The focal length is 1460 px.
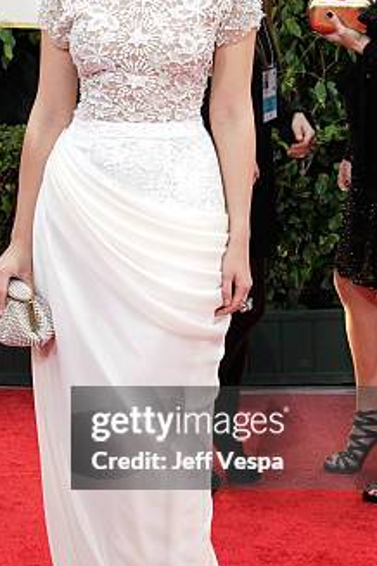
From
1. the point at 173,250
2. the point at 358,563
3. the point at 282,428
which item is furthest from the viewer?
the point at 282,428

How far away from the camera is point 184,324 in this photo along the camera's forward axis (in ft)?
8.63

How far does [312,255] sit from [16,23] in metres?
1.38

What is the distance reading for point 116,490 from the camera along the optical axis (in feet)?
8.72

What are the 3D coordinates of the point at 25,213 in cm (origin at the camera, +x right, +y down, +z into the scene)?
(-30, -13, 271)

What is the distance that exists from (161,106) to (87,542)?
0.81 meters

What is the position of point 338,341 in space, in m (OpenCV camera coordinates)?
(0.55, 0.22, 5.41)

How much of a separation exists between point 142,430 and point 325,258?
2.80 meters

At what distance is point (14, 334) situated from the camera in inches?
105

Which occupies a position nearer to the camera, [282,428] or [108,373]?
[108,373]

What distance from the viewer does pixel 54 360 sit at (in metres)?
2.70

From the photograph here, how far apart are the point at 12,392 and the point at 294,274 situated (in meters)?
1.12

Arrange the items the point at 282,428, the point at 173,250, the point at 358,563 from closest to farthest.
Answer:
the point at 173,250 → the point at 358,563 → the point at 282,428

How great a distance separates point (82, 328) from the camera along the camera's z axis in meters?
2.64

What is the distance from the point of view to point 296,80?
5.59 m

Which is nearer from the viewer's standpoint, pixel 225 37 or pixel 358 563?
pixel 225 37

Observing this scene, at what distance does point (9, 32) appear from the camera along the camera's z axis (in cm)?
546

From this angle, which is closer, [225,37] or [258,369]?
[225,37]

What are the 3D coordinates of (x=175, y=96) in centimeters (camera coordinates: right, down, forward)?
(-2, -34, 265)

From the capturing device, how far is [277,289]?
5.43 metres

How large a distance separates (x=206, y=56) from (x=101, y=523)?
870 millimetres

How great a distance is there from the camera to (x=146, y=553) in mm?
2676

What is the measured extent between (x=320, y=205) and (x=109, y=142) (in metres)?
2.77
